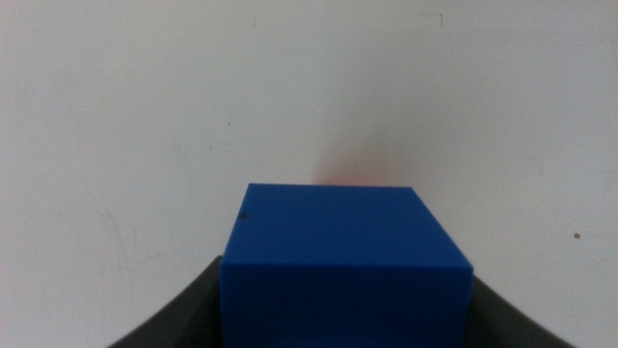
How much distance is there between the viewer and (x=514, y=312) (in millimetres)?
86

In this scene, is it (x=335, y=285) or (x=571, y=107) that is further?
(x=571, y=107)

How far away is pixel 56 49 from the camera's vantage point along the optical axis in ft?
0.880

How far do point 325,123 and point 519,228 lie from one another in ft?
0.439

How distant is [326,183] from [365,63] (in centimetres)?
7.7

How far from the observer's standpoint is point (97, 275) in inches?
10.61

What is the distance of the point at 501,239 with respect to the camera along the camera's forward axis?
267 mm

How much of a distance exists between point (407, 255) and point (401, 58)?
18.6cm

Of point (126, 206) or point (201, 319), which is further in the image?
point (126, 206)

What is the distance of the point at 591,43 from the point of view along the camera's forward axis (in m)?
0.259

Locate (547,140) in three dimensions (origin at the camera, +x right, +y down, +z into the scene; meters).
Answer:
(0.143, -0.019, 0.264)

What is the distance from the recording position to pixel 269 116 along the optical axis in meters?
0.267

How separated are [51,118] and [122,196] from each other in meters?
0.065

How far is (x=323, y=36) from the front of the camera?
26.6 cm

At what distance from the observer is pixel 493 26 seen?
26.2cm

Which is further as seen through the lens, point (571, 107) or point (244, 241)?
point (571, 107)

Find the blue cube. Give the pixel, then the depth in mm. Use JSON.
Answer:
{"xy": [344, 256], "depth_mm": 102}

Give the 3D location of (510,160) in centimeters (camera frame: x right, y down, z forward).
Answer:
(12.2, -0.7, 26.6)
